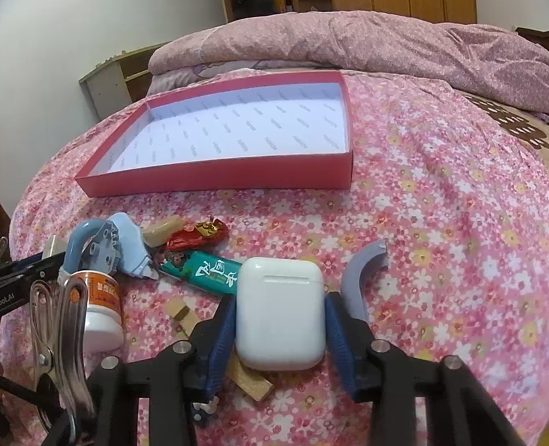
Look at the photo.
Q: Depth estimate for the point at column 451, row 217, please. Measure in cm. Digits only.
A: 13.6
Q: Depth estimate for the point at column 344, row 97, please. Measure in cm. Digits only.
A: 22.0
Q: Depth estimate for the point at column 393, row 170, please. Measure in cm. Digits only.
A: 17.6
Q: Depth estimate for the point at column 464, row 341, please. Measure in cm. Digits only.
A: 9.2
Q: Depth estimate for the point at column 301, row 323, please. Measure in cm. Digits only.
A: 10.0
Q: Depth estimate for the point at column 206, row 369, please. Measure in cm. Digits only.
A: 6.8
